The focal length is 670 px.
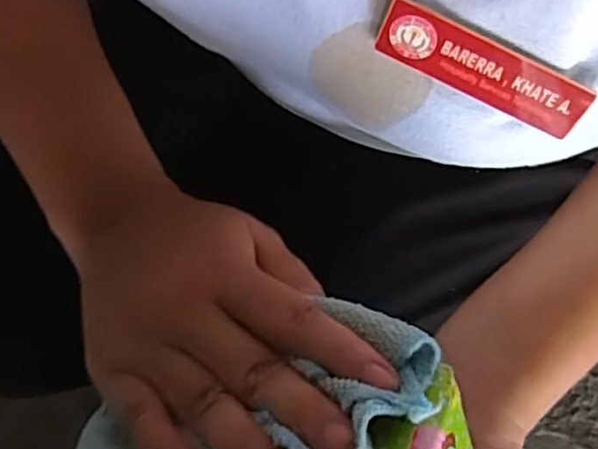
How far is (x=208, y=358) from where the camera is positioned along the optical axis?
0.767ft

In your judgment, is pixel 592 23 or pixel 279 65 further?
pixel 279 65

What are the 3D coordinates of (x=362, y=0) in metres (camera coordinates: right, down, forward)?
(0.021, -0.072, 0.210)

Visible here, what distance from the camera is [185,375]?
0.234m

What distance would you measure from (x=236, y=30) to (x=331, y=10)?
0.143 feet

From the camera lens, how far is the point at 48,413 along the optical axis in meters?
0.890

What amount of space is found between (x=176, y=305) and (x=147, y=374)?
0.025 m

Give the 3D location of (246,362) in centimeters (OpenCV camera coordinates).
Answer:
(-1.6, 4.5, 22.9)

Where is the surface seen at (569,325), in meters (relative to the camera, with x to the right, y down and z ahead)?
(0.117, 0.043, 0.284)

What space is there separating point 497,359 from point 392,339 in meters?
0.091

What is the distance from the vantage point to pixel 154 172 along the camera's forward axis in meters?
0.301

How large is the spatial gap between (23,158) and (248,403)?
14.9cm

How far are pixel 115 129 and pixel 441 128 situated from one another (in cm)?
14.6

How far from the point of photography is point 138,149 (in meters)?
0.302

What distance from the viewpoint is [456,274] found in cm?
38.7

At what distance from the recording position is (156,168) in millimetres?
305

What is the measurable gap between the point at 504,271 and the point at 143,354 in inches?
6.37

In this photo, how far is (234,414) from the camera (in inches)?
8.68

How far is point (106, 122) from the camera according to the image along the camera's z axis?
298 mm
